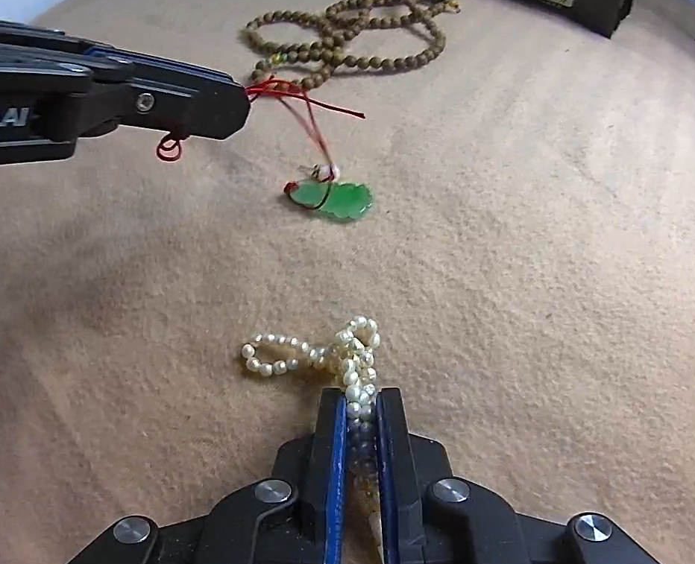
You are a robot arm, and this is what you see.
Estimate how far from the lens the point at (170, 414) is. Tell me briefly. Approximately 135 millimetres.
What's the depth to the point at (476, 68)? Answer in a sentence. The camera is 222 millimetres from the point at (476, 68).
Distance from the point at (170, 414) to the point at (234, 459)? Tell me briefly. 27 millimetres
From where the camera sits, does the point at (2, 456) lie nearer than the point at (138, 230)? Yes
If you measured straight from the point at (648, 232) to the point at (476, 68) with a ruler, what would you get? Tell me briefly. Roughly 126 millimetres in a straight line.
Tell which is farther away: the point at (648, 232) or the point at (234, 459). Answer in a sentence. The point at (648, 232) is the more distant one.
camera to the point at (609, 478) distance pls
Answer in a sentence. It's 114 millimetres away.
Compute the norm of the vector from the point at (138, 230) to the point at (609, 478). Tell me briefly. Roughly 194 millimetres in a straight line.
